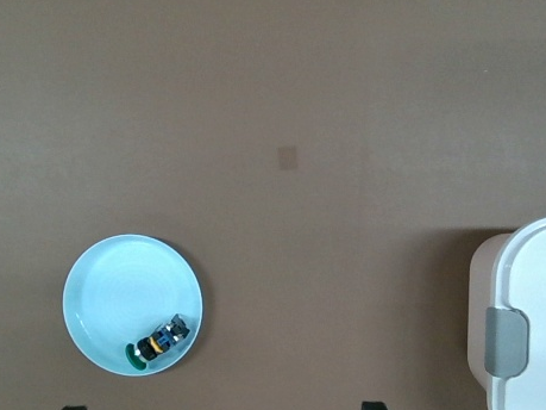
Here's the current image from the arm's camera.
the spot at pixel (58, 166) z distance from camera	60.7 cm.
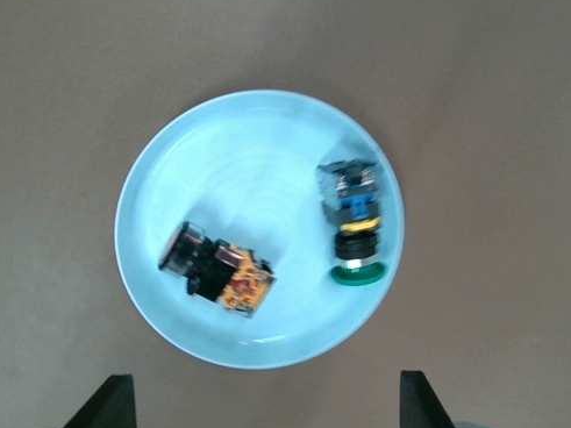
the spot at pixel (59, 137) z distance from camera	27.5 cm.
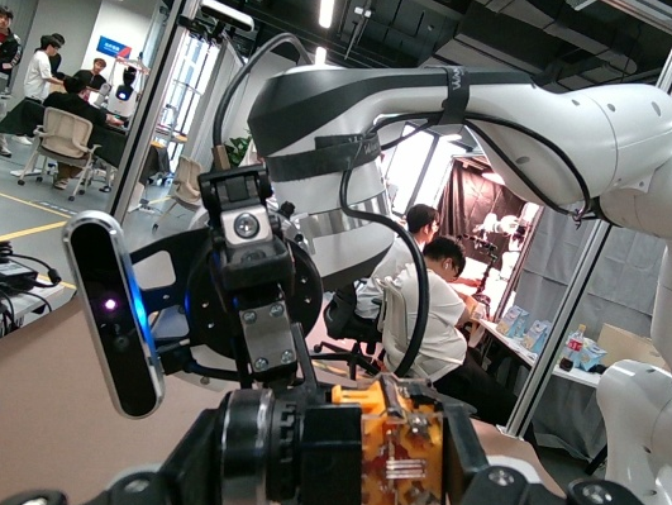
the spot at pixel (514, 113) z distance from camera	42.3 cm.
